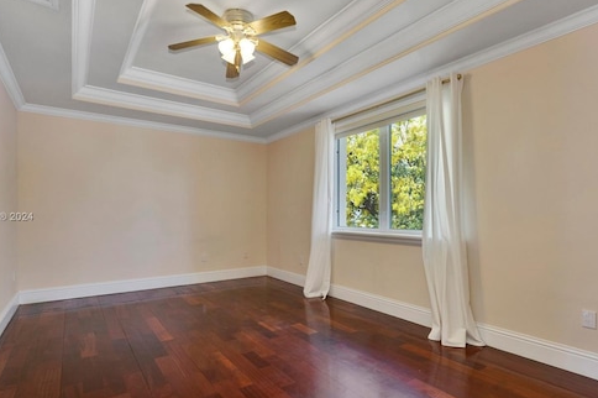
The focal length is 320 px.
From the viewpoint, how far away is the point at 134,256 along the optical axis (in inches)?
177

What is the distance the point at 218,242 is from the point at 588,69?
469 centimetres

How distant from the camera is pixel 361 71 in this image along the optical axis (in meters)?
3.38

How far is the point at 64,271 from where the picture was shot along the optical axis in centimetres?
396

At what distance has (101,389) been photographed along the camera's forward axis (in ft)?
6.36

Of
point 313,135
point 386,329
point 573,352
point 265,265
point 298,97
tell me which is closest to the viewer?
point 573,352

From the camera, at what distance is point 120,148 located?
4471mm

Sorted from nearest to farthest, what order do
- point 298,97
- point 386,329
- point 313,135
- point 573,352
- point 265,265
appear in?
point 573,352, point 386,329, point 298,97, point 313,135, point 265,265

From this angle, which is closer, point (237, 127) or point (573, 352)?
point (573, 352)

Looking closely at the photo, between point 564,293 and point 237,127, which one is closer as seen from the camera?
point 564,293

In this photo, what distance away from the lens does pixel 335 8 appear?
107 inches

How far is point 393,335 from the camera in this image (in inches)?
121

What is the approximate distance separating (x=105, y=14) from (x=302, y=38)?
64.8 inches

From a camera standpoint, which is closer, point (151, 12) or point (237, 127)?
point (151, 12)

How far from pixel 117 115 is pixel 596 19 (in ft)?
16.1

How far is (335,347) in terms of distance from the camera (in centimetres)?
274

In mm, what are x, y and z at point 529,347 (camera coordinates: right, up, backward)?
(1790, -1177, -2655)

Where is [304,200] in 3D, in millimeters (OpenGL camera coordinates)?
(62, -42, -5041)

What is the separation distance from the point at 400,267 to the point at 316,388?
1897mm

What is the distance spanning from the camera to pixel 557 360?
2.51 metres

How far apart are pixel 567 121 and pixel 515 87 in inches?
18.8

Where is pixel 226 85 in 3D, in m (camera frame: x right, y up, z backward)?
(-0.96, 1.46, -4.26)

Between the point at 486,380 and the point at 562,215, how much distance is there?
4.35 feet
